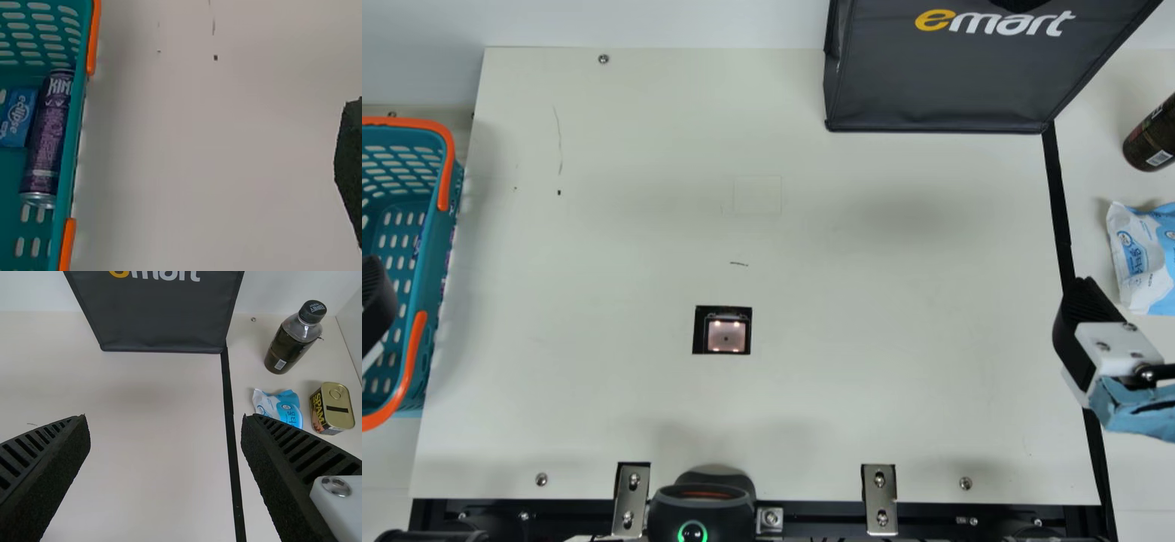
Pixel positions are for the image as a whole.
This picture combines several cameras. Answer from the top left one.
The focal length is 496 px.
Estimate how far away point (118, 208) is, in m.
0.433
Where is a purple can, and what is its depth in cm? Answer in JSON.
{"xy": [47, 133], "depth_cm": 56.0}
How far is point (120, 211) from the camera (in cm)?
43.2
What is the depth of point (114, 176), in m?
0.447
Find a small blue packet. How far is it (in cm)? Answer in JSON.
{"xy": [18, 117], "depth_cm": 60.2}
